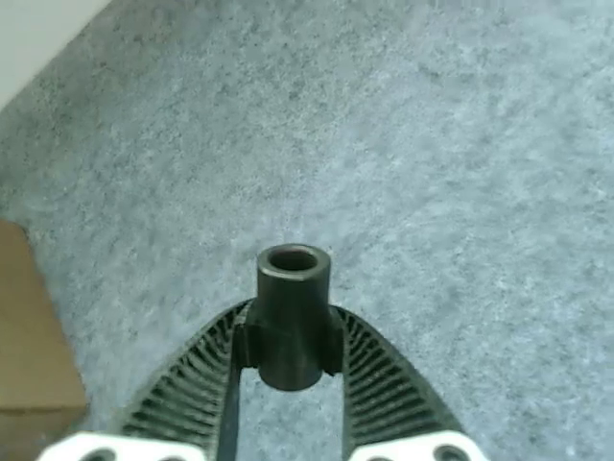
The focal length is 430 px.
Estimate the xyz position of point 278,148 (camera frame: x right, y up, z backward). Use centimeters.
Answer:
(-2.1, 4.4, -23.2)

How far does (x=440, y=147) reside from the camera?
196 mm

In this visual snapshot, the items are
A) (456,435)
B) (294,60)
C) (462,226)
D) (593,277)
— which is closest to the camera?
(456,435)

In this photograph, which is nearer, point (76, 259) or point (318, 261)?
point (318, 261)

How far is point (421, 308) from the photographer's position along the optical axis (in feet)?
0.580

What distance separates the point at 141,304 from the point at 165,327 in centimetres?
2.2

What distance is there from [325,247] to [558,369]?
0.103 m

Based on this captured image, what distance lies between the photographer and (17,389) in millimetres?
196

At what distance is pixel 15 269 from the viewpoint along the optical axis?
10.13 inches

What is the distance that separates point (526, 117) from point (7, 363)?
258 millimetres

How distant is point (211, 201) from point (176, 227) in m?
0.026

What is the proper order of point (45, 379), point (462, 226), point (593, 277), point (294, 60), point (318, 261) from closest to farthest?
point (318, 261) → point (593, 277) → point (462, 226) → point (45, 379) → point (294, 60)

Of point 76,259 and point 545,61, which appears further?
point 76,259

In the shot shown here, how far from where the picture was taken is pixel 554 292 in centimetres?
16.1

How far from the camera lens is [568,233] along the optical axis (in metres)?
0.165

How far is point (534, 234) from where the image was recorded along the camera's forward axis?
0.556 feet

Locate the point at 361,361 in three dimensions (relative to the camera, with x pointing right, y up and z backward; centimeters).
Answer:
(1.0, -3.0, -9.8)

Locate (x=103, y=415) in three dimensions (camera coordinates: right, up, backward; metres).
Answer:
(-0.109, -0.094, -0.221)

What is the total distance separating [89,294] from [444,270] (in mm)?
200

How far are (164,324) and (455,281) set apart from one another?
14.6cm

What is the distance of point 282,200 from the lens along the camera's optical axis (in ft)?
0.723

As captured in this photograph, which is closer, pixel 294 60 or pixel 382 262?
pixel 382 262

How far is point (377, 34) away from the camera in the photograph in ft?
0.754
